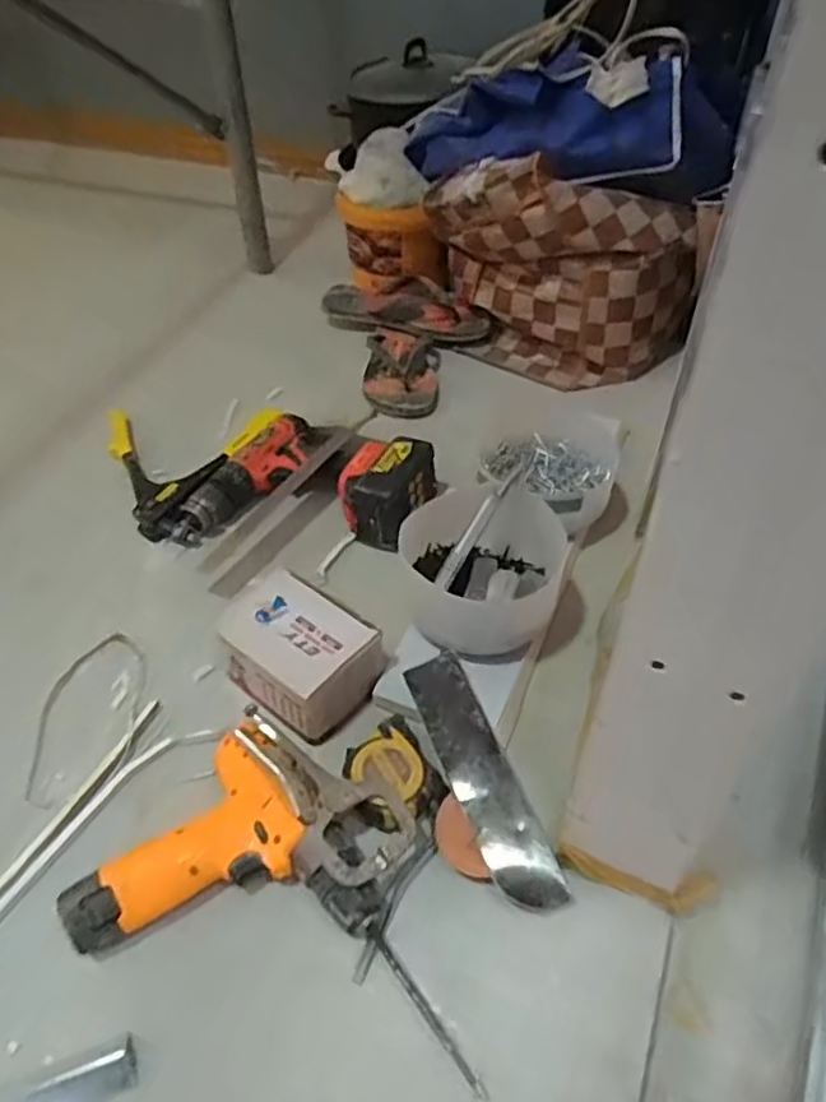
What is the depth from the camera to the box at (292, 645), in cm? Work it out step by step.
Opposite edges: (233, 600), (364, 703)
Real span across the view ≈ 15.2 cm
Span in the image = √((364 - 233)² + (703 - 600)²) = 167 px
Focal length ≈ 750 px
Distance from the camera = focal length × real span / span in the image = 750 × 15.2 / 167 = 68.3 cm
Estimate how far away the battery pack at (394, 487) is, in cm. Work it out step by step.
Opposite edges: (393, 439), (393, 552)
Real span across the view ≈ 12.8 cm
Span in the image = 552 - 439 = 113 px
Distance from the camera = focal length × real span / span in the image = 750 × 12.8 / 113 = 85.0 cm
